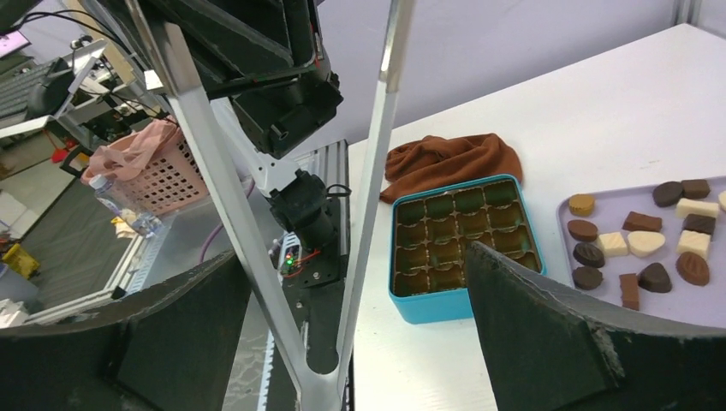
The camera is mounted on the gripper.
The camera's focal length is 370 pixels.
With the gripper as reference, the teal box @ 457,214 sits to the right.
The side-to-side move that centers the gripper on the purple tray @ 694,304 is 33.7 centimeters to the right.
